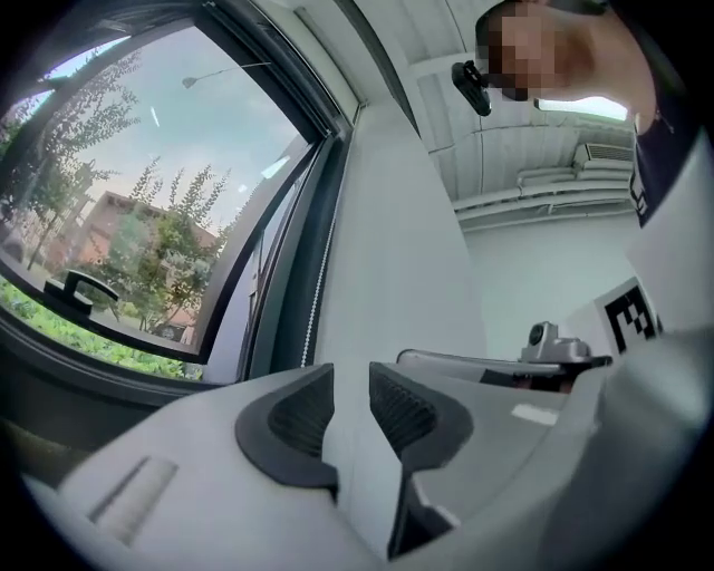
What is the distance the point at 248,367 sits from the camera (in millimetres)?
197

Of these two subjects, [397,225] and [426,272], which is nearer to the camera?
[426,272]

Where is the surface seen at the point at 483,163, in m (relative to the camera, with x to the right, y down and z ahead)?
(1.325, -1.212, 1.233)

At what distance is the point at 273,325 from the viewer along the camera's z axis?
23.3cm

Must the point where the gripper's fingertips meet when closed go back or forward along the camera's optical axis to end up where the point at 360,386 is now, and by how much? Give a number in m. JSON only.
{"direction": "forward", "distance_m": 0.085}

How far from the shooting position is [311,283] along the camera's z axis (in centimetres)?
27.1

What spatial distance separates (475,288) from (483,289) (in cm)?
169.5

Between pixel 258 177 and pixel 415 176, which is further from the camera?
pixel 258 177

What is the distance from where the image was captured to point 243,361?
204mm

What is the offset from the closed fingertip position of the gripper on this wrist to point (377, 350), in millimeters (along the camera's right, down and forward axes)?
(24, 33, 95)

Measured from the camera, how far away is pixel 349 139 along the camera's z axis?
53.9cm

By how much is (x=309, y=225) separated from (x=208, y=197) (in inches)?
10.35

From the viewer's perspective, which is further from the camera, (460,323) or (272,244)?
(272,244)

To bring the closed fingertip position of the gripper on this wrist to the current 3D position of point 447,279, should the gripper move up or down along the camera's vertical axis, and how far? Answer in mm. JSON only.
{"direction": "up", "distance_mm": 58}

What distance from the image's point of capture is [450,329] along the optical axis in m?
0.172

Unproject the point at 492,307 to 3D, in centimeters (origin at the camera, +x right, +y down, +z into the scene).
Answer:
(132.6, 23.3, 132.2)

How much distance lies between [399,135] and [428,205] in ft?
1.123

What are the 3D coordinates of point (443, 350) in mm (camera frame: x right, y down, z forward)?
(101, 76, 167)

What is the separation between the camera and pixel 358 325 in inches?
9.16

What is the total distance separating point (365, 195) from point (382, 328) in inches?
11.15

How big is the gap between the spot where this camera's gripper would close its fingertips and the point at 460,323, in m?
0.127

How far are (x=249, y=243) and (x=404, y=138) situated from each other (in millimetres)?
506

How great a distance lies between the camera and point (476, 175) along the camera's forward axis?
4.514ft

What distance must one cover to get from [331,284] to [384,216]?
155 mm

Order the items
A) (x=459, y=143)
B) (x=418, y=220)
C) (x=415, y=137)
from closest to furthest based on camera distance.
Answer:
(x=418, y=220) < (x=415, y=137) < (x=459, y=143)

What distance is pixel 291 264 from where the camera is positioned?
11.39 inches

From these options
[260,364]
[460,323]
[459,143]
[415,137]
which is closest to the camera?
[460,323]
